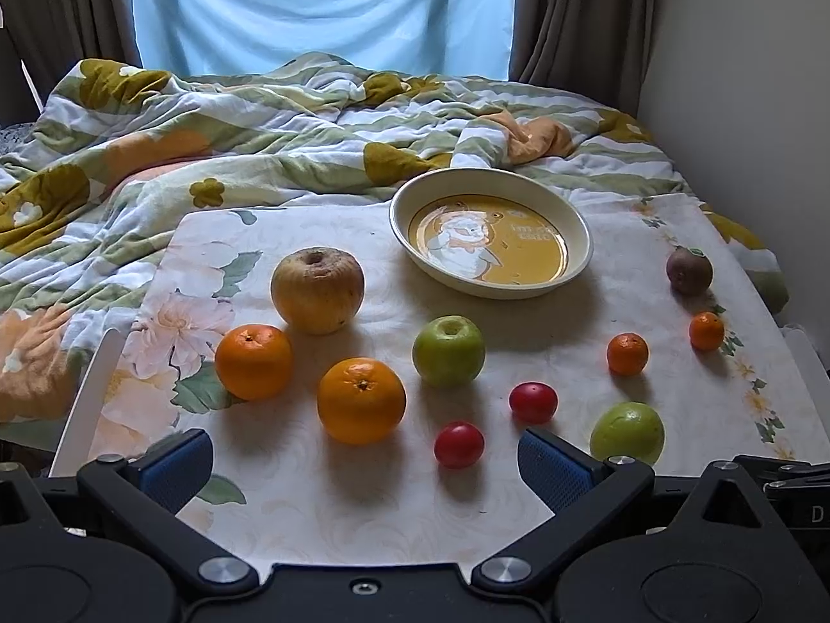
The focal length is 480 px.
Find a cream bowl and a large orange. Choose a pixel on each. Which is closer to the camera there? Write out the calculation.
Cream bowl: pixel (440, 184), depth: about 49.9 cm
Large orange: pixel (362, 401), depth: about 29.1 cm
Depths: 29.1 < 49.9
Closer to the camera: large orange
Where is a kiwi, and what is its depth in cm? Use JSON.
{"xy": [690, 271], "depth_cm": 39.4}
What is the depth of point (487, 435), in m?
0.321
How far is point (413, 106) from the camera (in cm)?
112.1
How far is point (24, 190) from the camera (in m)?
0.816
